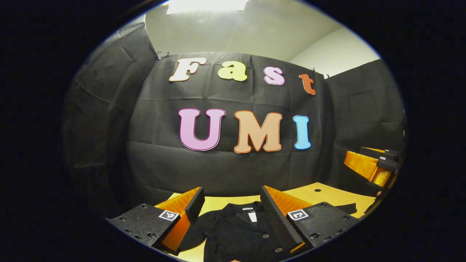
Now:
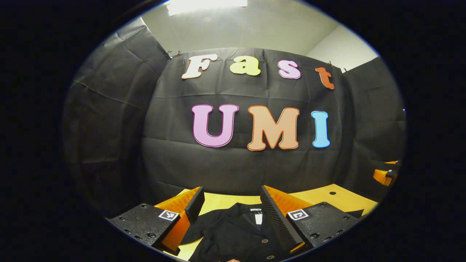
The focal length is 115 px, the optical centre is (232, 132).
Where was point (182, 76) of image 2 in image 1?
[169, 79]
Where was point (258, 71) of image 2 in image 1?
[245, 77]
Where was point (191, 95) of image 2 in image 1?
[178, 98]
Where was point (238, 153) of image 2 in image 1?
[225, 156]
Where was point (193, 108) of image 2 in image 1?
[180, 112]
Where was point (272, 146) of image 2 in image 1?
[257, 149]
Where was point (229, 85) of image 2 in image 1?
[216, 89]
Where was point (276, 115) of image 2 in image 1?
[261, 120]
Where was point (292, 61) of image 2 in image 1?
[278, 68]
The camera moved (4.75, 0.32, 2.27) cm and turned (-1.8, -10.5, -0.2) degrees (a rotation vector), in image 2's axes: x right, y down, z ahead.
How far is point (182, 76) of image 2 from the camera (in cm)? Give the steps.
Same point in image 1: (169, 79)
Lens distortion: too large to triangulate
Depth by eye ≈ 76.8 cm
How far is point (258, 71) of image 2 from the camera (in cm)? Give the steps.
Same point in image 1: (245, 77)
Lens distortion: too large to triangulate
Depth by eye ≈ 70.3 cm
